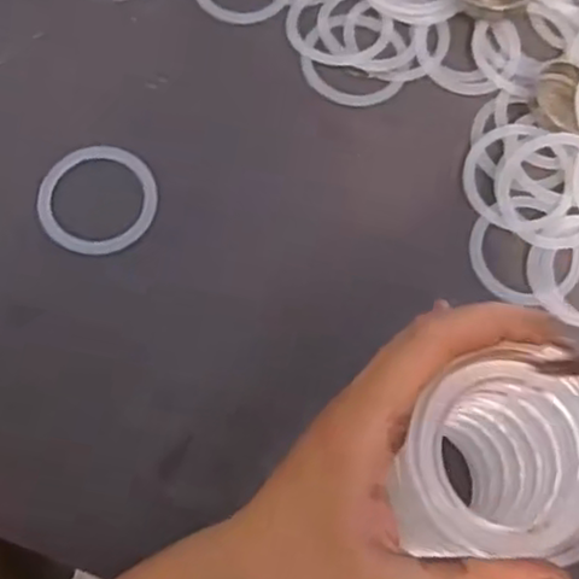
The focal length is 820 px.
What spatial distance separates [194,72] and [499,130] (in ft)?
0.554

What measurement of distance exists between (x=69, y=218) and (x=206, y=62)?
0.387ft

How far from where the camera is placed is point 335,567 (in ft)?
0.802

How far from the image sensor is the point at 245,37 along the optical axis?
1.495ft

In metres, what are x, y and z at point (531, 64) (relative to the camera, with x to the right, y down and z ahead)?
(0.134, -0.124, 0.449)

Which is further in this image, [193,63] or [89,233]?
[193,63]

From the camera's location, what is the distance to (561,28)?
0.459 m

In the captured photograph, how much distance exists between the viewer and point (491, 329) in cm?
25.0

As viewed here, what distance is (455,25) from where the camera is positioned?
455 millimetres

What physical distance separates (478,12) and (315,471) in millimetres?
303

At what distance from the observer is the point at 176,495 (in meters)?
0.386

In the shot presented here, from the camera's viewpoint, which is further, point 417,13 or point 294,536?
point 417,13

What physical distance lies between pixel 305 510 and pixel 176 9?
316mm

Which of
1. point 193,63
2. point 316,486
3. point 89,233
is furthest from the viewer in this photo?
point 193,63

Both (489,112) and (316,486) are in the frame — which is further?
(489,112)

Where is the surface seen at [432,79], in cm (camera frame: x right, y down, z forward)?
(7.8, -11.6, 44.6)

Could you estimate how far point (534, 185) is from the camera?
42.7cm

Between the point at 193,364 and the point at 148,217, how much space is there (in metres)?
0.081

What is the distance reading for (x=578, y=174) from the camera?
1.365 feet

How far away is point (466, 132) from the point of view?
1.446 feet

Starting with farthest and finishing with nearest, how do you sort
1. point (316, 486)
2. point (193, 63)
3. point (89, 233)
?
point (193, 63) → point (89, 233) → point (316, 486)

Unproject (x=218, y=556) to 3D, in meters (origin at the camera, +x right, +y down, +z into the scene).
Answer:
(-0.023, 0.088, 0.271)

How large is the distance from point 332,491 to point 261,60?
0.904 ft
